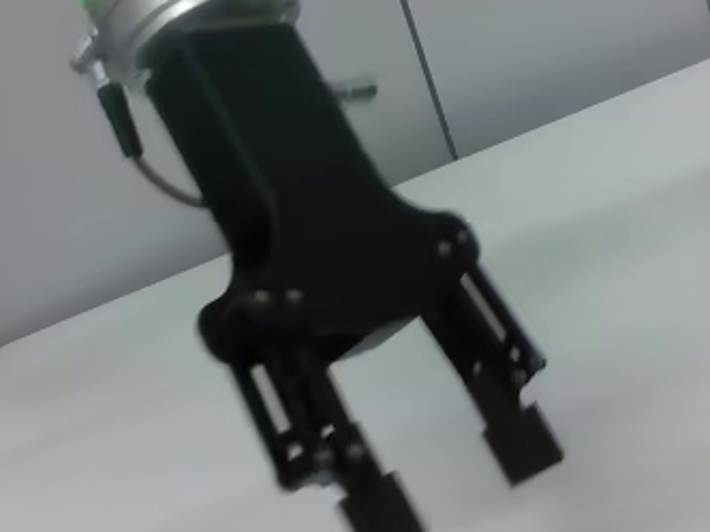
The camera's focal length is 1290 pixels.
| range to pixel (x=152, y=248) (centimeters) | 79.6 |
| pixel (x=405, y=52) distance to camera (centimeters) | 80.6 |
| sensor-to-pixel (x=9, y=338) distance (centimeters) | 78.8 |
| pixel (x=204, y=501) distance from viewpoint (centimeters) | 56.1 |
